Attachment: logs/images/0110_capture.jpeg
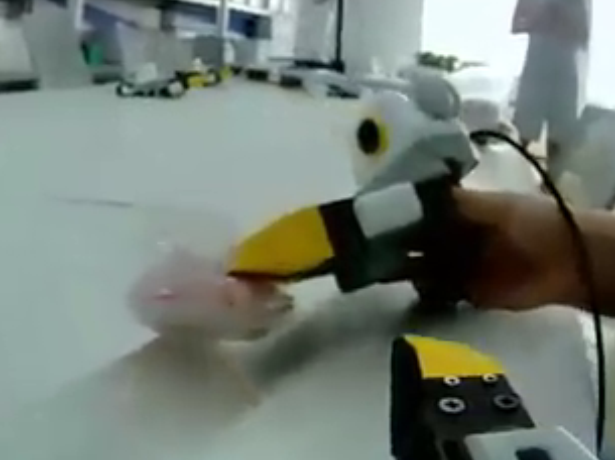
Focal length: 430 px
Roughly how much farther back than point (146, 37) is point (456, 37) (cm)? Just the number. 222.1
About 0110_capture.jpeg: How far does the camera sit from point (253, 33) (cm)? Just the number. 429.8
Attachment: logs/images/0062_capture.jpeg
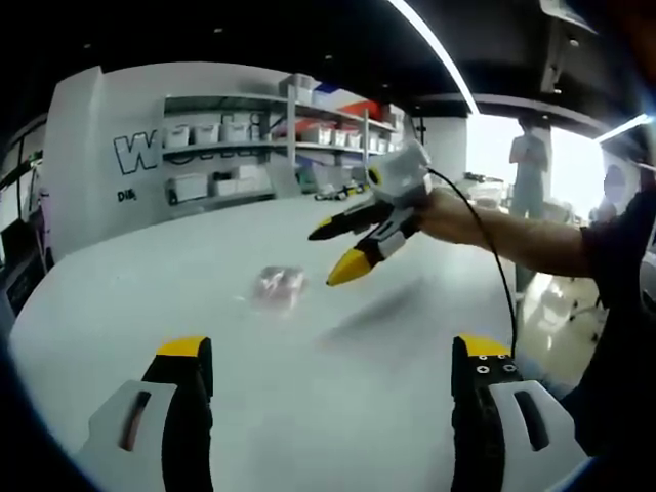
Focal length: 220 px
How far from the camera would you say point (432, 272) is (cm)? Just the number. 36.9
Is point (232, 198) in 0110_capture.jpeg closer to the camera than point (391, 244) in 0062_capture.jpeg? No.
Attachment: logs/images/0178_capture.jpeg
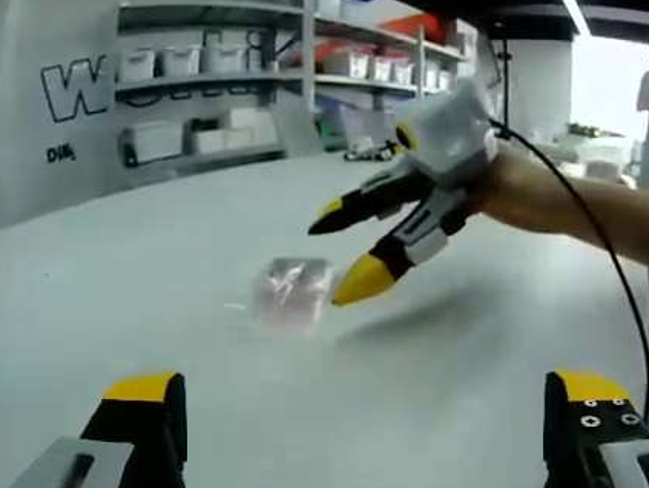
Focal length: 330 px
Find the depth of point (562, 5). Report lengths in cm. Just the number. 289.0
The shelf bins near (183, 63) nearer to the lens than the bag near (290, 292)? No.
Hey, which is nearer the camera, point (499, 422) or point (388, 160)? point (499, 422)
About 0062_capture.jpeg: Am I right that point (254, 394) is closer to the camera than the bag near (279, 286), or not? Yes.
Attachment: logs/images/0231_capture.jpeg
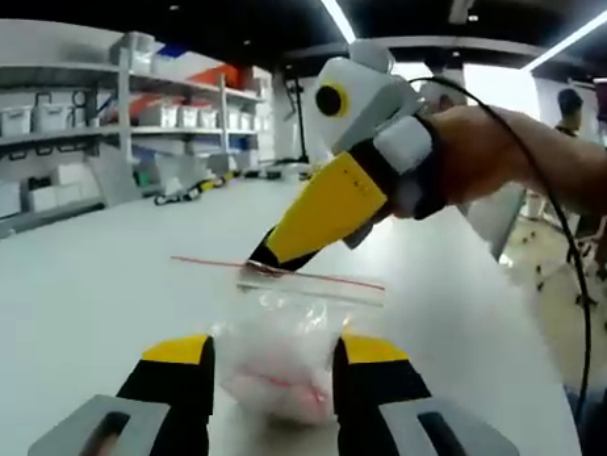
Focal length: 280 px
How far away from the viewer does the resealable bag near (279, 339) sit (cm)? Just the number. 11.3
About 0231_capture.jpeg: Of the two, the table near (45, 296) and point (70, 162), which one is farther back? point (70, 162)
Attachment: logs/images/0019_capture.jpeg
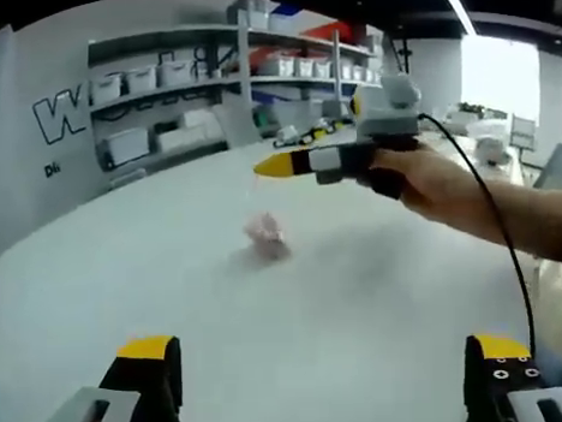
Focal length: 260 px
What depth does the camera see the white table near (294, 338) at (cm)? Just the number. 21.1
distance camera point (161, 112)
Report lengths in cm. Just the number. 243.6
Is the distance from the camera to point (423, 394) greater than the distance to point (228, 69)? No.
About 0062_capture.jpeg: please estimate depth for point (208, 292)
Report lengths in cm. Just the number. 30.3
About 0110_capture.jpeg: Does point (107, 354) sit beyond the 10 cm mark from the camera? Yes.
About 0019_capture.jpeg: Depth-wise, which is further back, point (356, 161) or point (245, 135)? point (245, 135)
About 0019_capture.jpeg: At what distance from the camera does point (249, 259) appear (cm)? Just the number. 34.2
